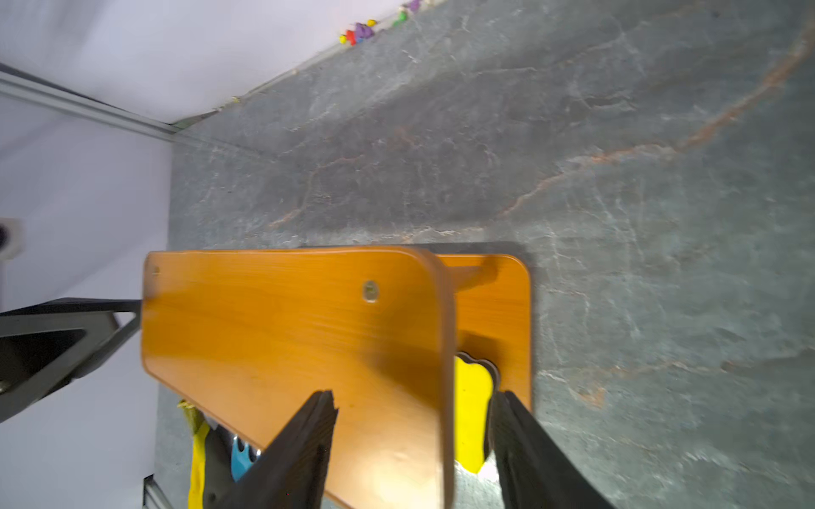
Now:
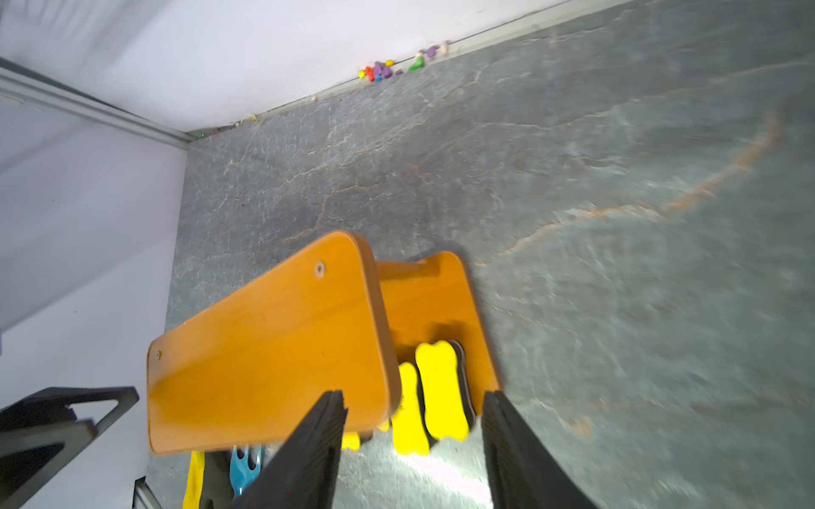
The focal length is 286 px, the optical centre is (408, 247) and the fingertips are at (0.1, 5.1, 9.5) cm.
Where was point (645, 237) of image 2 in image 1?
[661, 179]
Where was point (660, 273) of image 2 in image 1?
[679, 218]
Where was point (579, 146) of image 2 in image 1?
[582, 85]
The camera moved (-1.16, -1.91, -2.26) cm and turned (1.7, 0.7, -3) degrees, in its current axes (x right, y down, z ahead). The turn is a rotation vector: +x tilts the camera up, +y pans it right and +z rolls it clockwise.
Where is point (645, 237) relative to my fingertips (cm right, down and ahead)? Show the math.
In image 1: (661, 179)
Lens distortion: small, but non-square pixels can throw off triangulation
Depth by eye ~ 20.2 cm
Right of the camera = (x - centre x) * depth / focal length = (645 - 408) * 20.2 / 286 = 16.7 cm
Down from the camera = (y - centre y) * depth / focal length = (237 - 247) * 20.2 / 286 = -0.7 cm
From the fingertips = (right, down, depth) - fingertips = (16.7, -0.7, 20.2) - (0.1, 5.1, 9.5) = (16.6, -5.8, 10.7) cm
Between the fingers? no
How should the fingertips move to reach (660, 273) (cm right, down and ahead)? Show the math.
In image 1: (679, 218)
Lens distortion: small, but non-square pixels can throw off triangulation
Depth by eye ~ 19.6 cm
Right of the camera = (x - centre x) * depth / focal length = (660 - 408) * 19.6 / 286 = 17.3 cm
Down from the camera = (y - centre y) * depth / focal length = (273 - 247) * 19.6 / 286 = 1.8 cm
From the fingertips = (right, down, depth) - fingertips = (17.3, 1.8, 19.6) - (0.1, 5.1, 9.5) = (17.2, -3.3, 10.1) cm
Between the fingers? no
